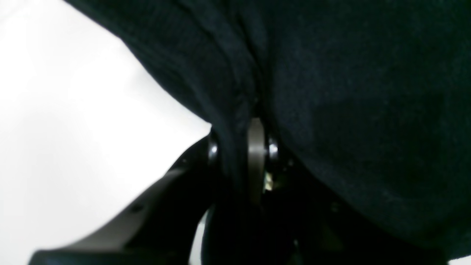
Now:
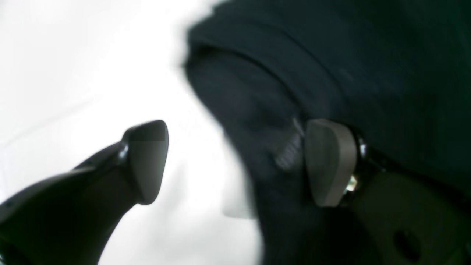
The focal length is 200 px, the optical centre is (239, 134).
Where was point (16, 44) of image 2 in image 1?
out of view
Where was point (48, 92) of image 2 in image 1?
out of view
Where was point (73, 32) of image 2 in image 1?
out of view
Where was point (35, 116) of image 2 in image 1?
out of view
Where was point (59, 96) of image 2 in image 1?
out of view
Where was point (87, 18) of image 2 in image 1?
out of view
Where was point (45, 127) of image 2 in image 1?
out of view
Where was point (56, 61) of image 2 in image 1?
out of view
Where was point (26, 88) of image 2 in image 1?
out of view
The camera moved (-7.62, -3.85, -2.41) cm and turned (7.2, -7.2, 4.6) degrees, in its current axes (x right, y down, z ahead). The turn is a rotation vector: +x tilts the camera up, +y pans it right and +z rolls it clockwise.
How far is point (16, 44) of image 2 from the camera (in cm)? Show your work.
In image 1: out of view, so can't triangulate
Depth by eye ≈ 22.8 cm
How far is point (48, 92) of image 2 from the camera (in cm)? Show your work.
In image 1: out of view, so can't triangulate
Depth by eye ≈ 23.2 cm
